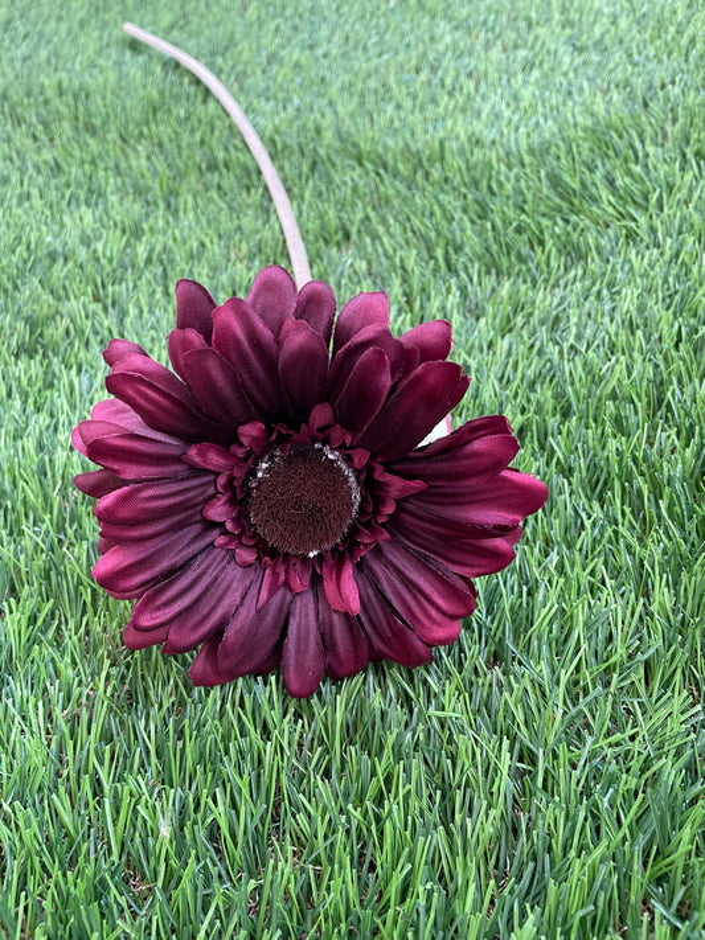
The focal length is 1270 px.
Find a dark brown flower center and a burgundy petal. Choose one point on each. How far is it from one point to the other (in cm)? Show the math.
Dark brown flower center: pixel (303, 499), depth ≈ 29.8 cm
Burgundy petal: pixel (488, 500), depth ≈ 29.5 cm
Gap in the image plane ≈ 4.3 cm
Depth gap = 29.8 - 29.5 = 0.3 cm
Straight-line distance = √(gap in the image plane² + depth gap²) = √(4.3² + 0.3²) = 4.3 cm
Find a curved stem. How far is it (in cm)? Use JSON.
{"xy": [250, 142], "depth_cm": 59.6}
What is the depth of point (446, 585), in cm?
30.1
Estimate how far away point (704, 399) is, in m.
0.386
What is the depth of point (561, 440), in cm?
38.0
